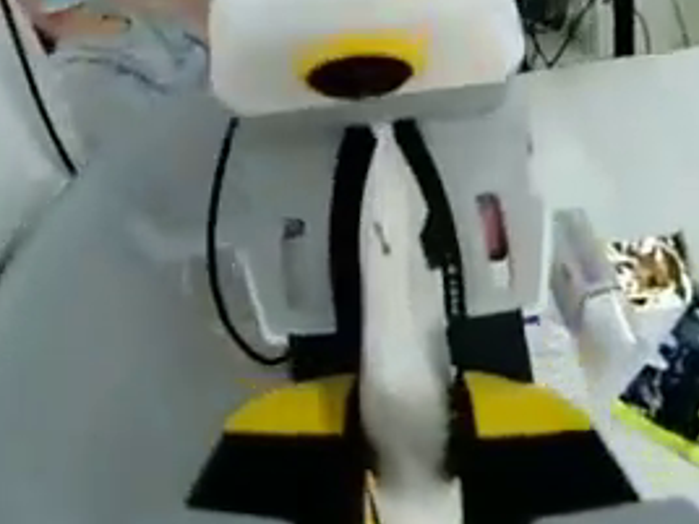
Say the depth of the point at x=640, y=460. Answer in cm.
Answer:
24.4 cm.
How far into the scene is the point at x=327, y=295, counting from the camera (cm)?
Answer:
15.4 cm.
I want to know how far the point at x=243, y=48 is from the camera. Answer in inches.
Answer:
3.9 in.
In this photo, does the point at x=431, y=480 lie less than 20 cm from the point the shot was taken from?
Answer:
Yes.
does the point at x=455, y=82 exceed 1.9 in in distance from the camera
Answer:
Yes.
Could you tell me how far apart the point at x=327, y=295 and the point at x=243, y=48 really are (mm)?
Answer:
76 mm.
